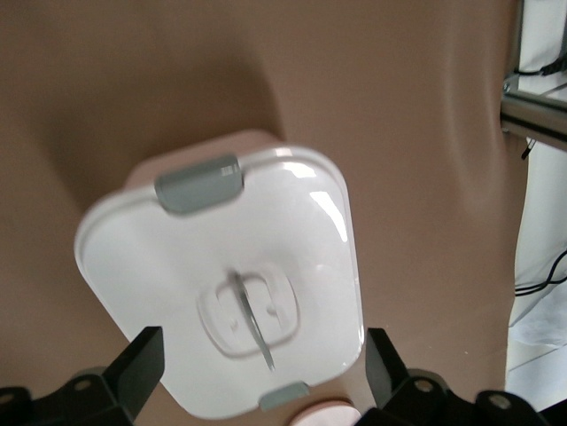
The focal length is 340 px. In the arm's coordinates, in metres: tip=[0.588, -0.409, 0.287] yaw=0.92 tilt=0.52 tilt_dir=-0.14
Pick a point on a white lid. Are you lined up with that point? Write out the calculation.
White lid: pixel (162, 268)
Going straight down, the gripper lands at: (227, 210)
Error right in the picture ≈ -0.060 m
Error up in the picture ≈ -0.048 m
Picture right, in the arm's axes = (cos(yaw), sin(yaw)) = (cos(0.92), sin(0.92)) = (0.606, 0.796)
Picture up, in the arm's axes = (-sin(yaw), cos(yaw)) = (-0.796, 0.606)
Move = error right × picture right + error up × picture up = -0.060 × (0.606, 0.796) + (-0.048) × (-0.796, 0.606) = (0.002, -0.077) m
New position = tip + move = (0.588, -0.409) + (0.002, -0.077) = (0.590, -0.486) m
Length of the move = √(0.002² + (-0.077)²) = 0.077 m
Lined up (within 0.02 m)? 0.077 ≥ 0.02, so no
